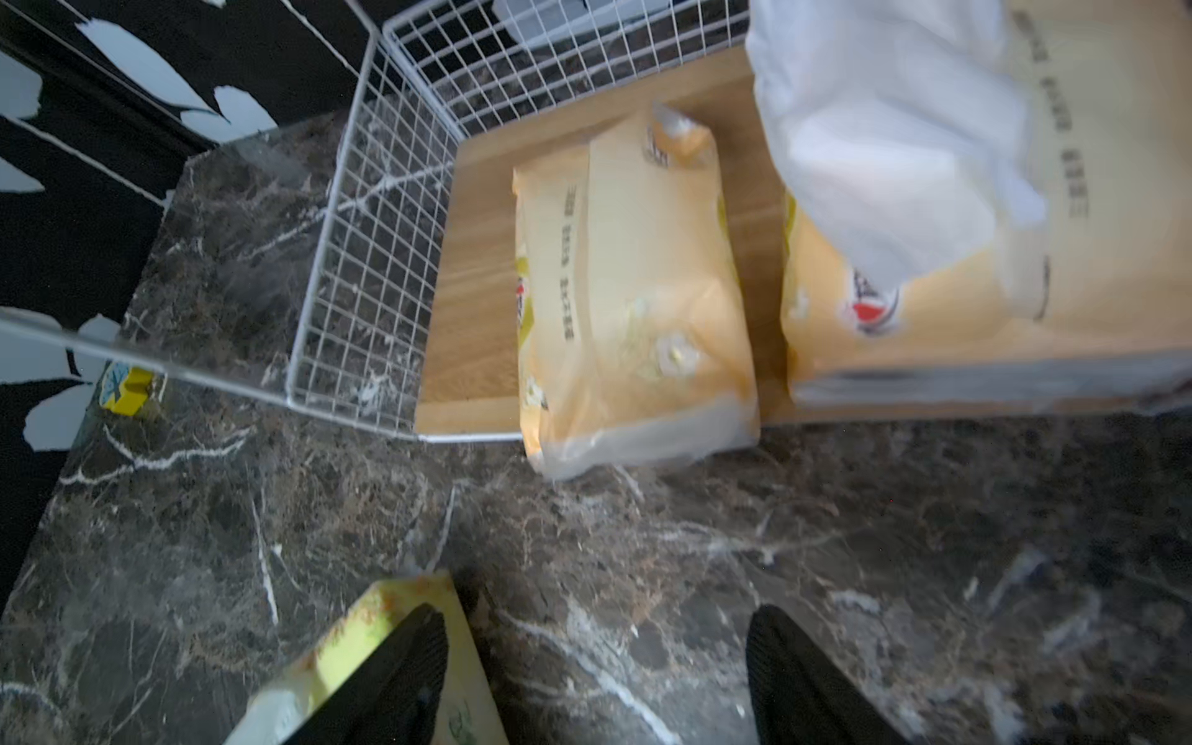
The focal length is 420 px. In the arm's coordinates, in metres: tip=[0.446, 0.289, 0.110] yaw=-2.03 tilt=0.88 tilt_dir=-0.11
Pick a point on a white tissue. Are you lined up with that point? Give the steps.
White tissue: at (891, 110)
Spot straight below the gripper: (675, 587)
Error right in the picture: about 0.084 m
Error up in the picture: about 0.123 m
Picture right, in the arm's axes = (cos(yaw), sin(yaw)) = (cos(-2.03), sin(-2.03)) = (-0.443, -0.896)
Picture up, in the arm's axes = (-sin(yaw), cos(yaw)) = (0.896, -0.443)
Move = error right * picture right + error up * picture up = 0.084 * (-0.443, -0.896) + 0.123 * (0.896, -0.443) = (0.073, -0.130) m
Goal = tip + move = (0.446, 0.289) + (0.073, -0.130) = (0.519, 0.159) m
Distance to move = sqrt(0.073^2 + (-0.130)^2) = 0.149 m
Lined up (within 0.02 m)? 0.149 >= 0.02, so no
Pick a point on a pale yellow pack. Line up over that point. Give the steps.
Pale yellow pack: at (635, 361)
Spot straight below the gripper: (675, 587)
Error right in the picture: about 0.006 m (measured in the arm's xy plane; from this camera angle, the point appears left of the landing spot)
Error up in the picture: about 0.068 m
Picture right, in the arm's axes = (cos(yaw), sin(yaw)) = (cos(-2.03), sin(-2.03)) = (-0.443, -0.896)
Picture up, in the arm's axes = (-sin(yaw), cos(yaw)) = (0.896, -0.443)
Move = error right * picture right + error up * picture up = 0.006 * (-0.443, -0.896) + 0.068 * (0.896, -0.443) = (0.058, -0.036) m
Goal = tip + move = (0.446, 0.289) + (0.058, -0.036) = (0.504, 0.253) m
Distance to move = sqrt(0.058^2 + (-0.036)^2) = 0.068 m
Already lined up (within 0.02 m)? 0.068 >= 0.02, so no
